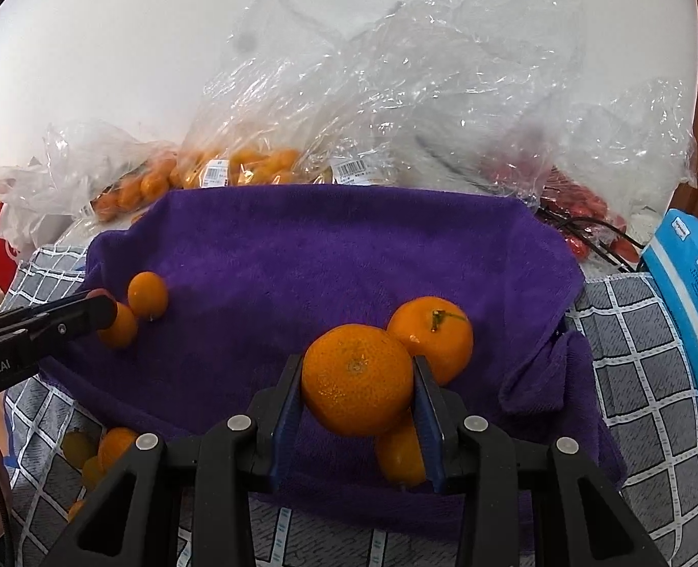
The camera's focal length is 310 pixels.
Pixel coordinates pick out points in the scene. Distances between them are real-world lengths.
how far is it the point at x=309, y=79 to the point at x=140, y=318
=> About 10.5 inches
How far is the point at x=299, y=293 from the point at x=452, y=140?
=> About 6.3 inches
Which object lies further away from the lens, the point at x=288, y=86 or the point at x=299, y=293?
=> The point at x=288, y=86
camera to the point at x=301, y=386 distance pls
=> About 4.0 inches
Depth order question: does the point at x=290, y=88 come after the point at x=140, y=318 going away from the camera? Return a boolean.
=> True
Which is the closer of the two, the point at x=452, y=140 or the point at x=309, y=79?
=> The point at x=452, y=140
